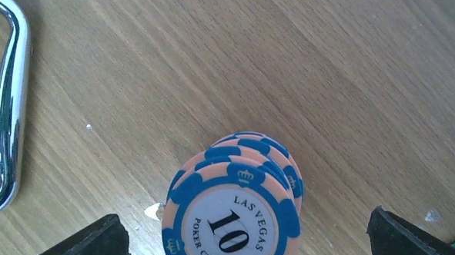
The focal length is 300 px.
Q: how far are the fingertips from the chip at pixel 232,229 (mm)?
12 mm.
